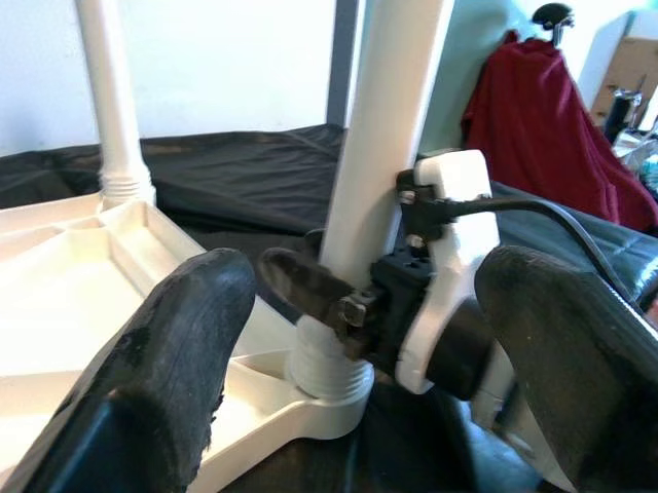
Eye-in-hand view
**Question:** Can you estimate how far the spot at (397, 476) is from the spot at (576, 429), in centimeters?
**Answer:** About 20.1 centimeters

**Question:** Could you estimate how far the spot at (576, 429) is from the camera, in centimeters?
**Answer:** About 6.8 centimeters

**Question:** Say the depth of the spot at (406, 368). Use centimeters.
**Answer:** About 19.4 centimeters

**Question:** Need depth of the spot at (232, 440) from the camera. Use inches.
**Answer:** About 8.5 inches

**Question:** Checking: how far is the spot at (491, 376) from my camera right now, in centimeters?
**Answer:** About 17.8 centimeters

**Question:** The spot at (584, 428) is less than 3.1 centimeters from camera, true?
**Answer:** No

